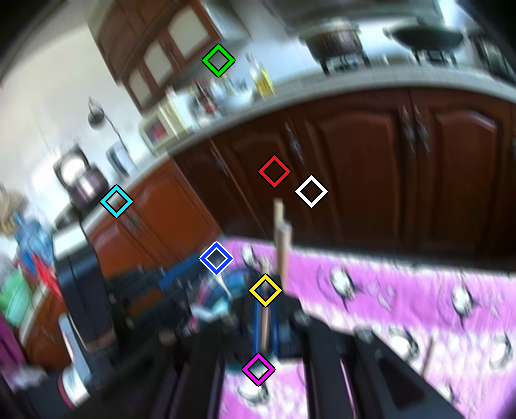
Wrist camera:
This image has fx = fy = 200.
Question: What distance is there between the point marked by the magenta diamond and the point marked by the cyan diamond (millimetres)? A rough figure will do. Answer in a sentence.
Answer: It's about 1026 mm.

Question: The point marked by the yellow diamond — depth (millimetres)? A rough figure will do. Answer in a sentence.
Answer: I'd estimate 110 mm.

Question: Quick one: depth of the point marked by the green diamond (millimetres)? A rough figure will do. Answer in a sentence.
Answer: That's 968 mm.

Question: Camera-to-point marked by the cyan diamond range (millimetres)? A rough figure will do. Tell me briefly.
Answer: Estimated at 822 mm.

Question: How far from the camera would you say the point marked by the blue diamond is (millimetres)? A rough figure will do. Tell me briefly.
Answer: Roughly 224 mm.

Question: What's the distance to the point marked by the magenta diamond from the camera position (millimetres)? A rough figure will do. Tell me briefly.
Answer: Looks like 165 mm.

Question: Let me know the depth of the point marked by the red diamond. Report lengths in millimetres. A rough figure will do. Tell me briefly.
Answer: 795 mm or so.

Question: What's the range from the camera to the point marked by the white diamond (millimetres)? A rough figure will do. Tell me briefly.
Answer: 779 mm.

